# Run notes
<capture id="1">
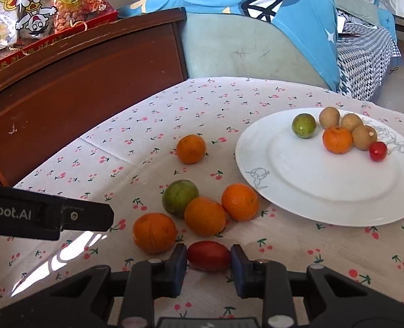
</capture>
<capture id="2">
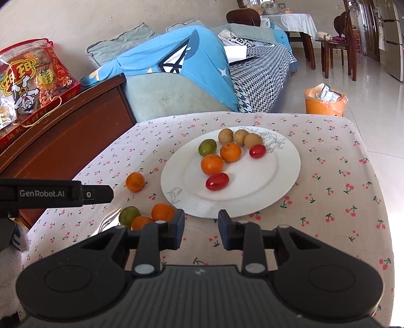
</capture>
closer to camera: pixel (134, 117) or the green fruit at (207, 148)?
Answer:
green fruit at (207, 148)
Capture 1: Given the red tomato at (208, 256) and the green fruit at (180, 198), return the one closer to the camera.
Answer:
red tomato
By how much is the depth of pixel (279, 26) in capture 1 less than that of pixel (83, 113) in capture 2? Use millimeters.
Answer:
55
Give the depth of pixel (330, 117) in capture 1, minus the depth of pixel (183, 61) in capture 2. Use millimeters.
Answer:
-112
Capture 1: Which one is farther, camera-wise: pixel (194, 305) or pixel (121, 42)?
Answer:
pixel (121, 42)
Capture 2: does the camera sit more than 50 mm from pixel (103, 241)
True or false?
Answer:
true
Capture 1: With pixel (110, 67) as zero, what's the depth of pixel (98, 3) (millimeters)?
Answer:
80
